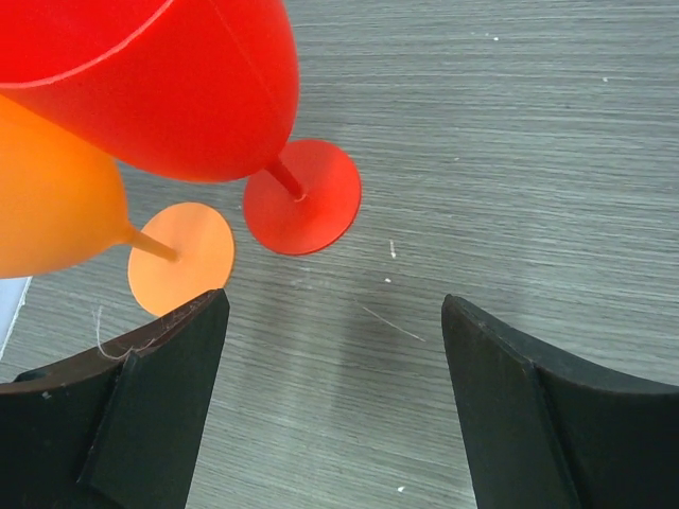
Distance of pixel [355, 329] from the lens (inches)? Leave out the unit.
8.7

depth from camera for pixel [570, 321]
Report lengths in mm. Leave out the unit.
198

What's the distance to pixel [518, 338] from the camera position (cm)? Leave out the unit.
10.1

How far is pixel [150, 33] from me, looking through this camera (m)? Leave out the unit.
0.084

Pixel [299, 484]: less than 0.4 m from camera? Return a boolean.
True

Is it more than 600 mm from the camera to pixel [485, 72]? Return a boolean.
False

